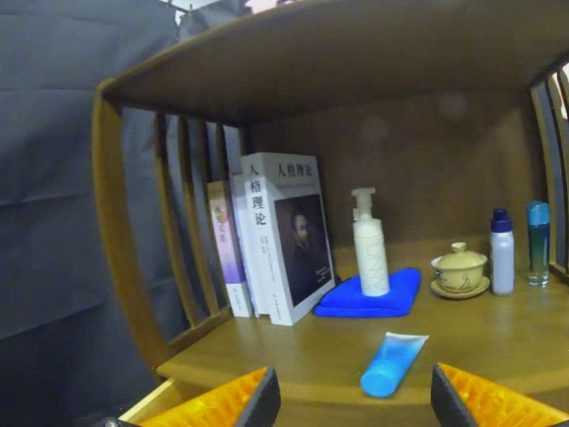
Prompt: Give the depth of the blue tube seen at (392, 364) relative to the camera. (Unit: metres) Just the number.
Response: 0.239

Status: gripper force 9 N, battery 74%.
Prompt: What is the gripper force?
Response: The gripper force is 9 N.

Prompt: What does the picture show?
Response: A wooden shelf holding books, bottles, a lidded cup, a blue cloth and a blue tube, seen from above a gripper's orange-padded fingers.

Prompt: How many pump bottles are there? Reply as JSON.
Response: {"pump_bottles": 1}

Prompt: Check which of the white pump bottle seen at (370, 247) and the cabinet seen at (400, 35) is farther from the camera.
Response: white pump bottle

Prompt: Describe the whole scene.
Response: Several items stand on a wooden shelf with slatted sides, including upright books on the left and toiletry bottles and a lidded cup on the right. A white pump bottle rests on a folded blue cloth, and a blue tube lies nearer the front. Two orange and black gripper fingers show at the bottom, and dark fabric hangs on the left.

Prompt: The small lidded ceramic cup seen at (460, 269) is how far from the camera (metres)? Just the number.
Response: 0.382

